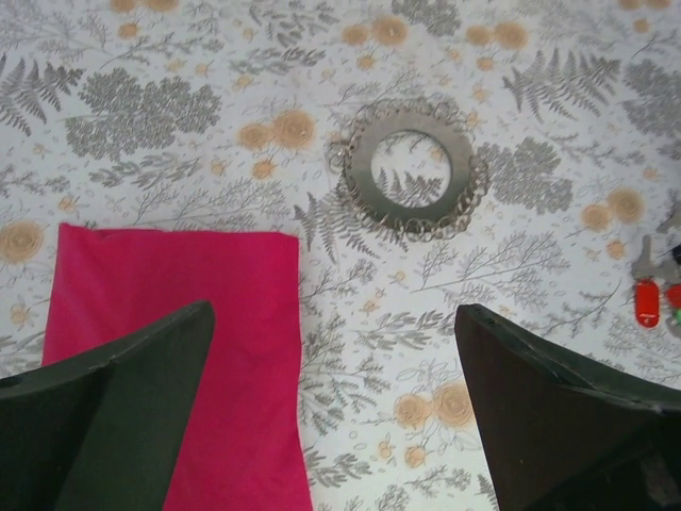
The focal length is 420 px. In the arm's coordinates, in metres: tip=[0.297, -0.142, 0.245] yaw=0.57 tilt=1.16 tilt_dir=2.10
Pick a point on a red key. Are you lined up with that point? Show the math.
Red key: pixel (646, 287)
Going straight down, the gripper lands at: (309, 353)
Gap right in the picture: about 0.337 m
Gap up in the picture: about 0.066 m
Picture right, in the arm's axes = (cos(yaw), sin(yaw)) = (cos(0.57), sin(0.57)) = (0.842, 0.540)
Picture up, in the arm's axes = (-sin(yaw), cos(yaw)) = (-0.540, 0.842)
Move = gap right * picture right + gap up * picture up = 0.337 * (0.842, 0.540) + 0.066 * (-0.540, 0.842) = (0.248, 0.238) m
New position = tip + move = (0.297, -0.142) + (0.248, 0.238) = (0.545, 0.096) m
Length of the move = sqrt(0.248^2 + 0.238^2) = 0.344 m
Lined up (within 0.02 m)? 0.344 >= 0.02, so no
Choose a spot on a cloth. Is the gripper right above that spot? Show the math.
Cloth: pixel (119, 279)
Going straight down, the gripper lands at: (309, 353)
Gap right in the picture: about -0.169 m
Gap up in the picture: about 0.059 m
Picture right, in the arm's axes = (cos(yaw), sin(yaw)) = (cos(0.57), sin(0.57)) = (0.842, 0.540)
Picture up, in the arm's axes = (-sin(yaw), cos(yaw)) = (-0.540, 0.842)
Move = gap right * picture right + gap up * picture up = -0.169 * (0.842, 0.540) + 0.059 * (-0.540, 0.842) = (-0.174, -0.042) m
New position = tip + move = (0.297, -0.142) + (-0.174, -0.042) = (0.123, -0.184) m
Length of the move = sqrt((-0.174)^2 + (-0.042)^2) = 0.179 m
Lined up (within 0.02 m)? 0.179 >= 0.02, so no
